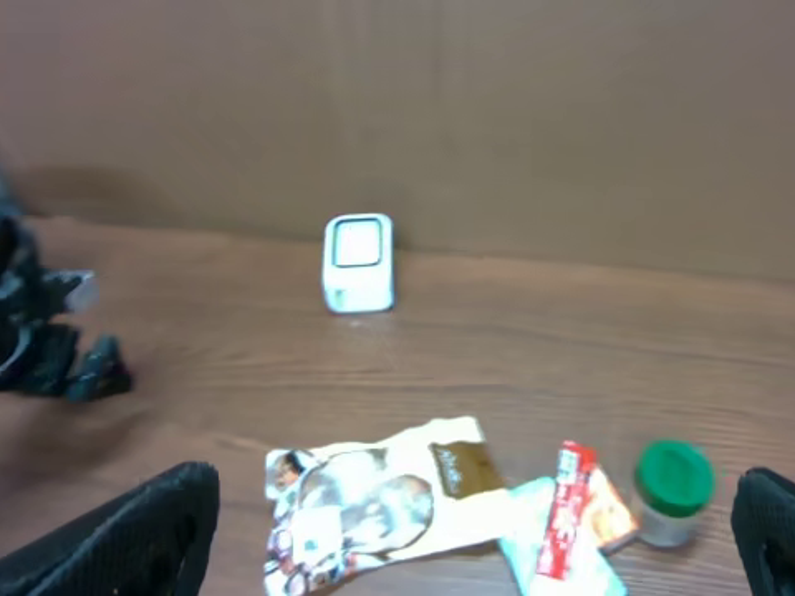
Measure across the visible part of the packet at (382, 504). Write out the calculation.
Actual span ~ 22.0 cm
Edges: (275, 525), (503, 481)
Apparent span = sqrt((503 - 275)**2 + (525 - 481)**2) = 232 px
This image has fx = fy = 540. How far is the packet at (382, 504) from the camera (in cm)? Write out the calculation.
Distance from the camera = focal length * actual span / apparent span = 540 * 22.0 / 232 = 51.2 cm
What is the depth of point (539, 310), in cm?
75.2
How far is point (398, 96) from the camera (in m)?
0.708
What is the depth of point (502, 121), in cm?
70.2
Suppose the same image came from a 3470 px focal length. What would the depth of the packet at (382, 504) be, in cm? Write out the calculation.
Distance from the camera = focal length * actual span / apparent span = 3470 * 22.0 / 232 = 329.1 cm
